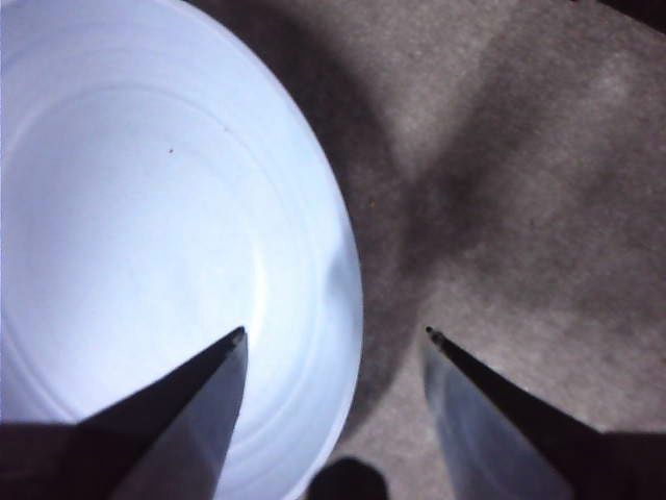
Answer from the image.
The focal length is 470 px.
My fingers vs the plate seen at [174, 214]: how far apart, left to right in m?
left by 0.062
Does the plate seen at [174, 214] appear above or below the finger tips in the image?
above
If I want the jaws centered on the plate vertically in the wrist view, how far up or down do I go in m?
up by 0.021
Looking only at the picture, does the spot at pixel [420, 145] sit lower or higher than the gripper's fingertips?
higher
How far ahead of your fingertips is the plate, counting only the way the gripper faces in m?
0.052
